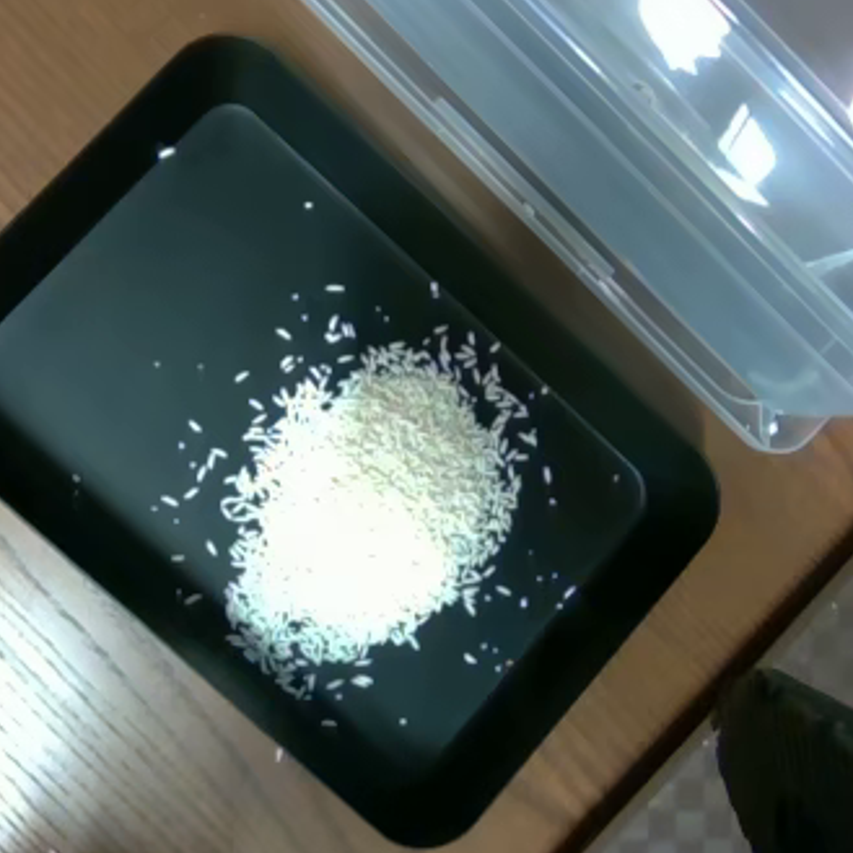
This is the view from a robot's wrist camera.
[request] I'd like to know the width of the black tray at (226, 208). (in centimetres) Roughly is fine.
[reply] 20 cm
